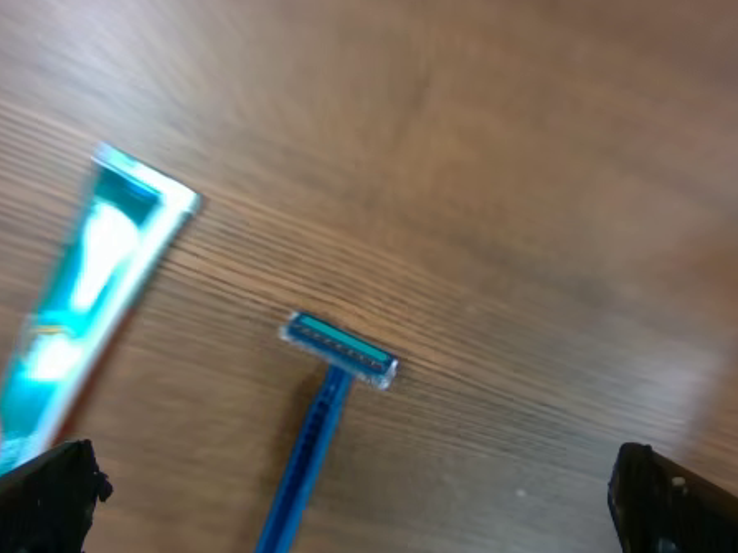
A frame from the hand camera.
Q1. Along the gripper's axis, how far is the blue razor at pixel x=360, y=360 ahead of the jaws? Tell me briefly.
A1. 9.5cm in the pointing direction.

Q2. Is the robot's tool lined up with the blue razor at pixel x=360, y=360, allowing 2.7cm of error? Reply YES or NO.
A2. NO.

